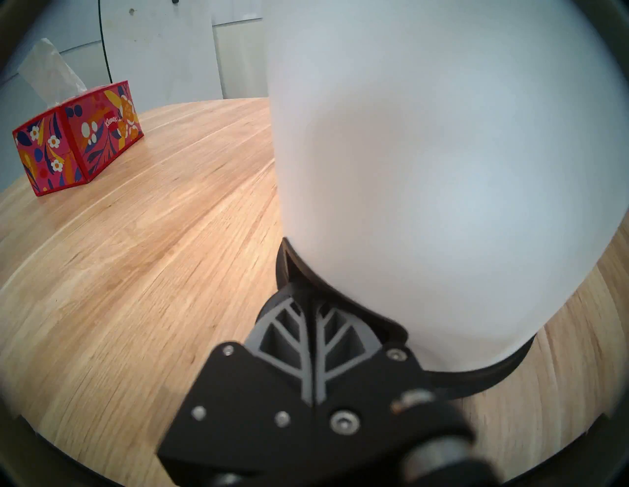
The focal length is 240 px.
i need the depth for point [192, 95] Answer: The depth is 79.4 in.
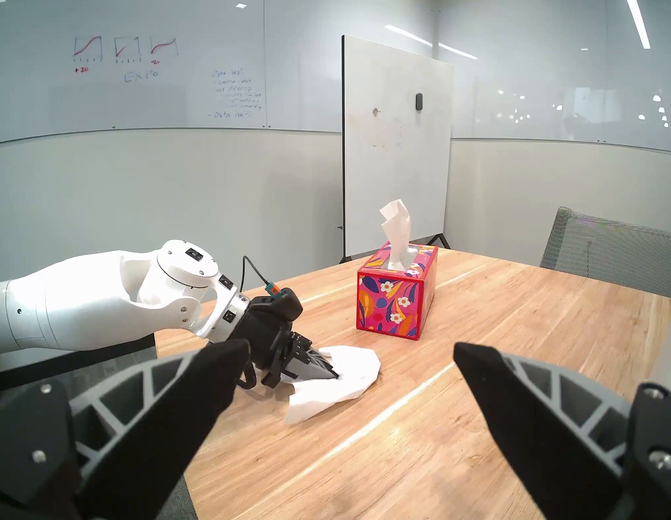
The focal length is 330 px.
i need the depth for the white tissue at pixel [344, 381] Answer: The depth is 17.9 in.
